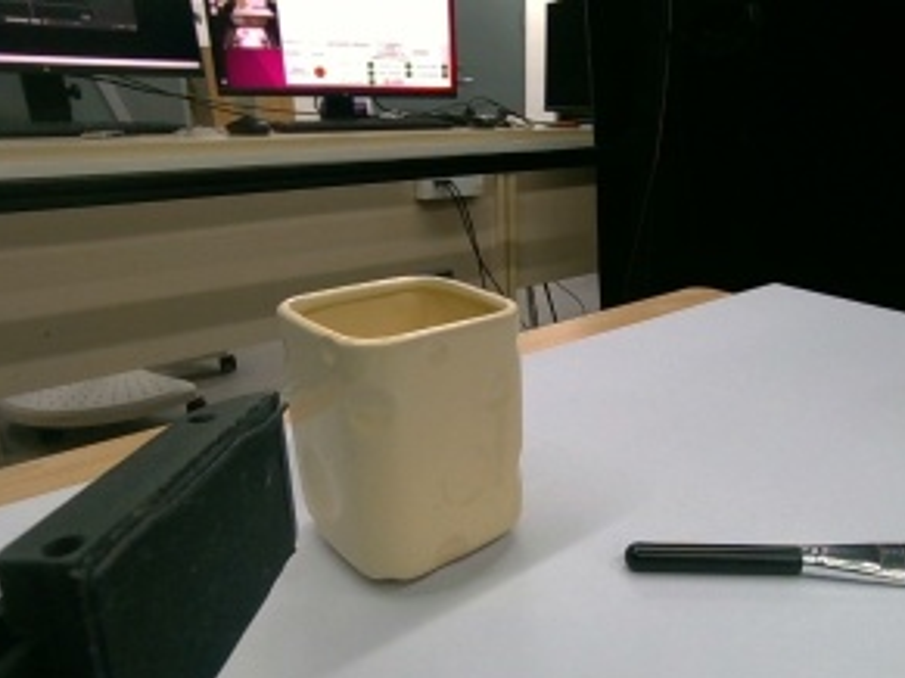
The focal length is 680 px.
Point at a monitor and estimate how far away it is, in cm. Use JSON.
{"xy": [331, 51], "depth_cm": 171.6}
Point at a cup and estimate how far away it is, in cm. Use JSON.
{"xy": [399, 346], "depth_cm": 23.8}
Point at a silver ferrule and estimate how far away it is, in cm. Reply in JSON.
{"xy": [875, 564], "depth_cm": 28.9}
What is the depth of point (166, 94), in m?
1.745
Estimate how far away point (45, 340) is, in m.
1.220
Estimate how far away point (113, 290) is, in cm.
126.2
